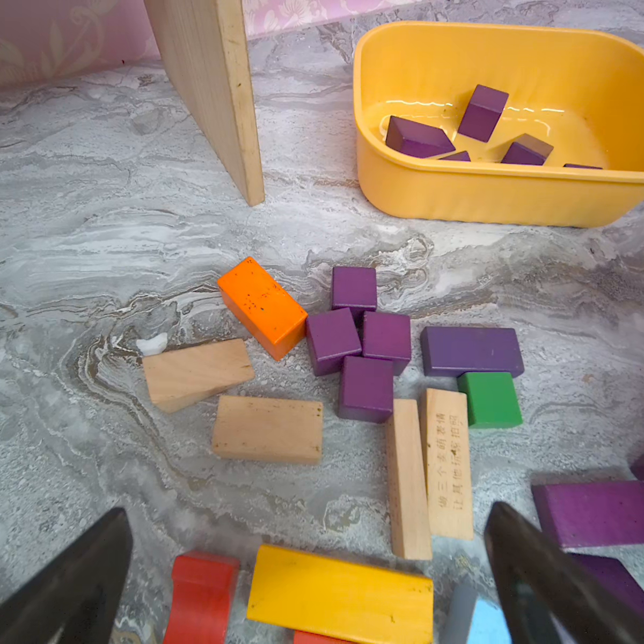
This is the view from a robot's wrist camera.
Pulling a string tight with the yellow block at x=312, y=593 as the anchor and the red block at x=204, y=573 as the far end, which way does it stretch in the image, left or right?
left
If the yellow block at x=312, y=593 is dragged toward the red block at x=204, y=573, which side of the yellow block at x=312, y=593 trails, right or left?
right
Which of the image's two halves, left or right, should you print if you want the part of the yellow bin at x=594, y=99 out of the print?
left
